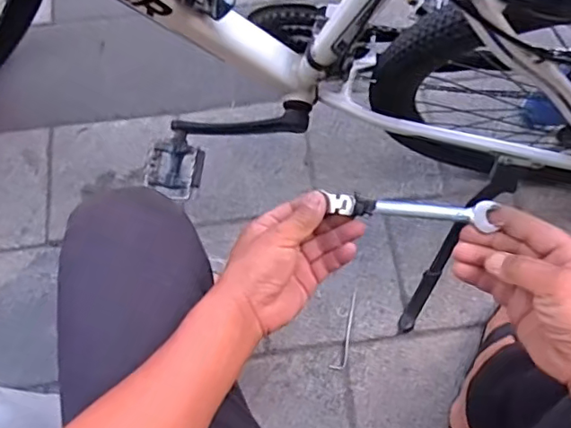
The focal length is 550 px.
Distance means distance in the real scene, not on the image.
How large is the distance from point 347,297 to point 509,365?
0.317 metres

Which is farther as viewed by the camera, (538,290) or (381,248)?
(381,248)

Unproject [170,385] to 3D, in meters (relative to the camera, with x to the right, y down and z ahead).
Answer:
(-0.090, 0.135, 0.430)

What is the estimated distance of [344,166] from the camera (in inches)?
42.03

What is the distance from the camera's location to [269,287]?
0.483 metres

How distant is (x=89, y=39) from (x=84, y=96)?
0.121 m

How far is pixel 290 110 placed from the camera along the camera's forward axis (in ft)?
2.508

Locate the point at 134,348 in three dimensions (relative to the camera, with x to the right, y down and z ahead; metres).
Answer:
(-0.139, 0.125, 0.510)

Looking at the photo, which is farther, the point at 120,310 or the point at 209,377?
the point at 120,310

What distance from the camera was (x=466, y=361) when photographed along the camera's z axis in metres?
0.911

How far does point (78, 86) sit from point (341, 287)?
0.709m

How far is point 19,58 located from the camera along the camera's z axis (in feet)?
3.679

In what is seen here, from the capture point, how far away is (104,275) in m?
0.489

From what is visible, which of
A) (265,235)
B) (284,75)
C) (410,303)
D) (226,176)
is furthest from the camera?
(226,176)

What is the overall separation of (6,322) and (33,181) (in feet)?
0.868

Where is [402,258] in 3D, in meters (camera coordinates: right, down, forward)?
(0.215, 0.082, 0.990)

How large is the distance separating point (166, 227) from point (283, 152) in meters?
0.574

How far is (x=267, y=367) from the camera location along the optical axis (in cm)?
92.4

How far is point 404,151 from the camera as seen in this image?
1069 mm

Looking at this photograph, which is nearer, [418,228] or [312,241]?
[312,241]

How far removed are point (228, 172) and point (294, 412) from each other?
1.481ft

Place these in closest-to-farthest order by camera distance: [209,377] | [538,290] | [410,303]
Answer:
1. [538,290]
2. [209,377]
3. [410,303]

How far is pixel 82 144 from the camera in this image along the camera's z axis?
1.092 metres
